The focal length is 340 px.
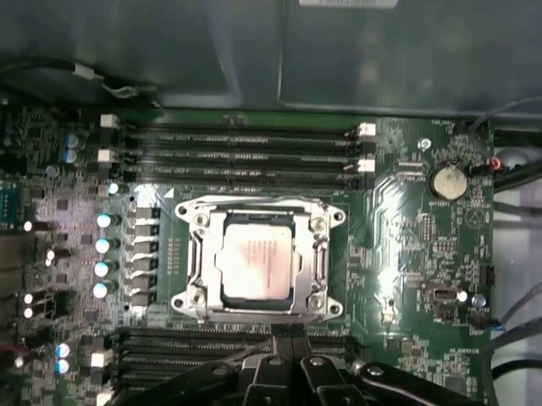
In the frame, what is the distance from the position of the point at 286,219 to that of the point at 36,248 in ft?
0.503

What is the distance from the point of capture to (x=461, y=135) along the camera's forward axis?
20.6 cm

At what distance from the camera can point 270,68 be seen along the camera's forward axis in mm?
154

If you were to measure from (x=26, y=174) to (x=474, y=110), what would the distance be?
0.897 ft

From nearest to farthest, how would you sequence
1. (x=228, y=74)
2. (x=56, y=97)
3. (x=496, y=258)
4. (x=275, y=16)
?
(x=275, y=16), (x=228, y=74), (x=56, y=97), (x=496, y=258)

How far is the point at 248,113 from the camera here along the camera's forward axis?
0.677ft

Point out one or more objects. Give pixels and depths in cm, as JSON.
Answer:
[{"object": "metal-framed socket", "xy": [196, 255], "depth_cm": 19.9}, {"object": "green motherboard", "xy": [406, 229], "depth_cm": 20.4}]

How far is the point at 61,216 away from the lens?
20.4 centimetres

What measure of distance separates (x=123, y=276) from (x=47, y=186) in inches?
2.88

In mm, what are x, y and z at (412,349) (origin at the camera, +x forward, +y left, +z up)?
(202, -87, -87)

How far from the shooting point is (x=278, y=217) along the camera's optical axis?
19.9 cm

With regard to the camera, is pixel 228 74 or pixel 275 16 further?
pixel 228 74

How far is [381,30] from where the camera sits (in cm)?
11.9

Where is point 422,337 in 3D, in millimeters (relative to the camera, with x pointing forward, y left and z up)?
(202, -93, -79)

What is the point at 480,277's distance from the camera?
202 millimetres

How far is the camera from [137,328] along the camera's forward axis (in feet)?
0.660

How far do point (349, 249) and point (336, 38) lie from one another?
121mm

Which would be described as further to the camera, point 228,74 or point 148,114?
point 148,114
